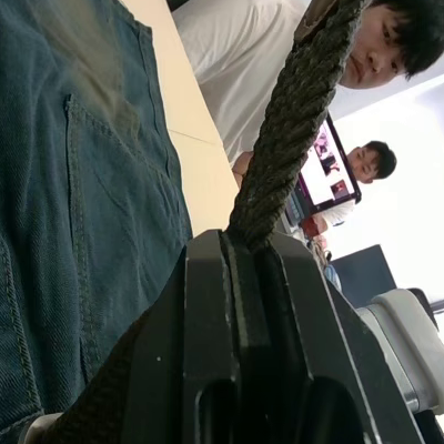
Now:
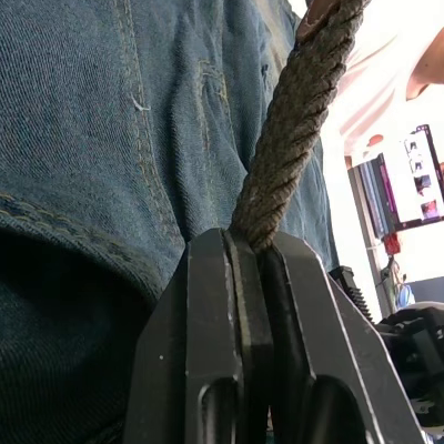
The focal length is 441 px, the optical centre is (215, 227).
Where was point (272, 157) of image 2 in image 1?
on the gripper
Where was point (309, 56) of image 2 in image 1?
on the gripper
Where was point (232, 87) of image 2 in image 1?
out of view
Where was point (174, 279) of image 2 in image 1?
on the gripper
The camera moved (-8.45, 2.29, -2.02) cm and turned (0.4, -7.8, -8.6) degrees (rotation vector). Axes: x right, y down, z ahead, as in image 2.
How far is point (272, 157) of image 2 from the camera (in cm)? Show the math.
Match in image 1: it moves with the camera, so can't triangulate
Depth by eye ≈ 8.1 cm
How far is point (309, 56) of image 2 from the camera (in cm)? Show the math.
Match in image 1: it moves with the camera, so can't triangulate
Depth by eye ≈ 7.8 cm
